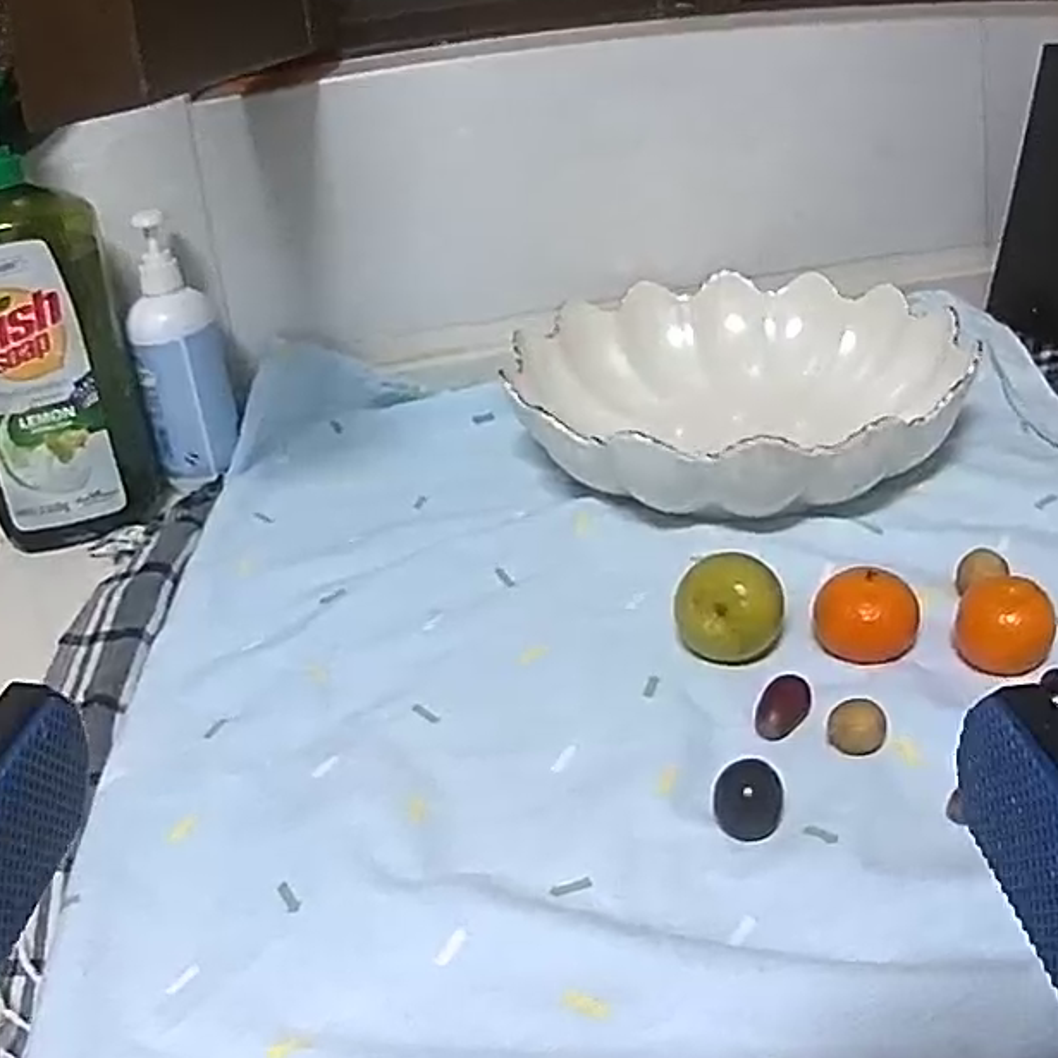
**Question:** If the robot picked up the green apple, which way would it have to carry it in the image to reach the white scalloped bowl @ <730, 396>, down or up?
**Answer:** Up.

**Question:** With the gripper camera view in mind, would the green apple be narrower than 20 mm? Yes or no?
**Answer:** No.

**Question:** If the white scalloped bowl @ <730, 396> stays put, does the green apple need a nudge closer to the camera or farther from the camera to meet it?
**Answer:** Farther.

